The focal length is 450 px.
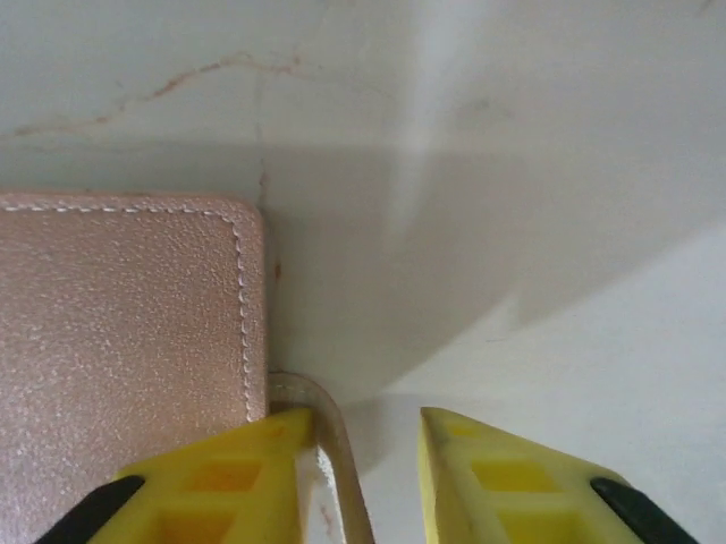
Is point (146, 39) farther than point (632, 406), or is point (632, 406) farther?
point (632, 406)

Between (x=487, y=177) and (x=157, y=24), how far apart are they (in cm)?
5.5

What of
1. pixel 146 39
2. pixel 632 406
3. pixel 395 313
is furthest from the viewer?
pixel 632 406

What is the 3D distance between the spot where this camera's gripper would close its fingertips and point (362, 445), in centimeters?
1.4

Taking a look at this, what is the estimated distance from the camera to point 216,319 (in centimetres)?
7.9

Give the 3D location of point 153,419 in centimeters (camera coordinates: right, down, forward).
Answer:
(-4.0, 2.8, 8.5)

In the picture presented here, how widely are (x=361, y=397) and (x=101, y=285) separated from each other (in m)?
0.056

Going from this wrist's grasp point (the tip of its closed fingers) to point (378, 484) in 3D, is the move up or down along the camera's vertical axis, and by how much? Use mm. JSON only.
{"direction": "down", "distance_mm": 21}

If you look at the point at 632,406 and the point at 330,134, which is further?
the point at 632,406

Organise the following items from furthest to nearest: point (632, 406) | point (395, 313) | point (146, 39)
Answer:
point (632, 406), point (395, 313), point (146, 39)

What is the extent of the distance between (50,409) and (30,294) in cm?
2.4

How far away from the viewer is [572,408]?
0.355ft

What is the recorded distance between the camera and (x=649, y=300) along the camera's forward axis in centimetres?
9.5

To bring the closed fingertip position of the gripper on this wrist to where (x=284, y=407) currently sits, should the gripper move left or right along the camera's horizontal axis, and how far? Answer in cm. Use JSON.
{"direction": "left", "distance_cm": 1.8}

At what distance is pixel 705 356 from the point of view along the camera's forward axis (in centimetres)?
10.5

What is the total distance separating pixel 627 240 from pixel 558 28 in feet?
0.141

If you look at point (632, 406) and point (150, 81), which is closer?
point (150, 81)

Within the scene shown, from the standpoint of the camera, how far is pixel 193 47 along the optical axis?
62 mm

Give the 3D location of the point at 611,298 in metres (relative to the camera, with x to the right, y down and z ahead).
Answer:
(0.053, 0.006, 0.093)

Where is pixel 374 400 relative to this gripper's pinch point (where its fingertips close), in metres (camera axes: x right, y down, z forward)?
(0.002, -0.005, 0.005)

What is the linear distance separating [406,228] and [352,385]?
38mm

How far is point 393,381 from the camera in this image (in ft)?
0.318

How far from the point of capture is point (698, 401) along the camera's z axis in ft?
0.370

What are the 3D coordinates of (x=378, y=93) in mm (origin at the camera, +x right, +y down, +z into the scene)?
(3, -27, 68)

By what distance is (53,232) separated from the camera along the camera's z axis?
70 millimetres

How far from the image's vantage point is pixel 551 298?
0.299 feet

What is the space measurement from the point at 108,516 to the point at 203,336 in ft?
0.103
